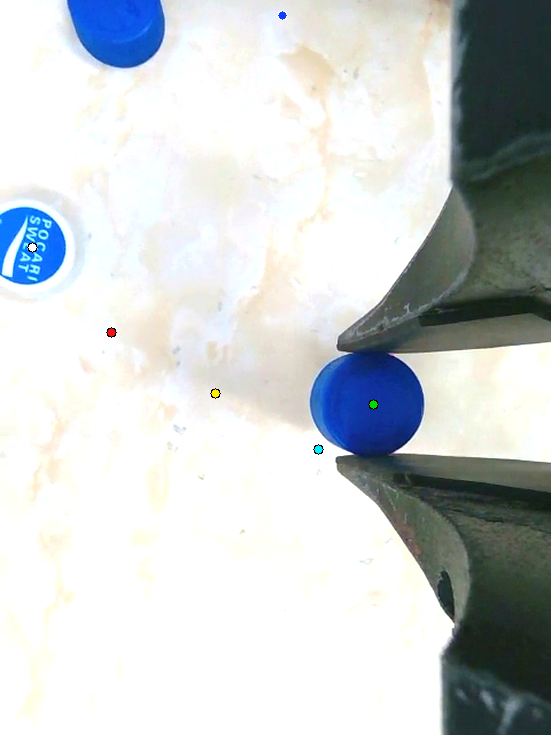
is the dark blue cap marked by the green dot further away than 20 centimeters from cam No
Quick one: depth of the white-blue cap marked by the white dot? About 15.8 centimeters
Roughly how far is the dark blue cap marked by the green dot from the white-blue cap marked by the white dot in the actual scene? About 11.7 centimeters
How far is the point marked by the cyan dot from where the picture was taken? About 18.6 centimeters
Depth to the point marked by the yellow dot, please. About 18.1 centimeters
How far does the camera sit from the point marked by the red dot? About 17.6 centimeters
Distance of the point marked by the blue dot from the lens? About 18.2 centimeters
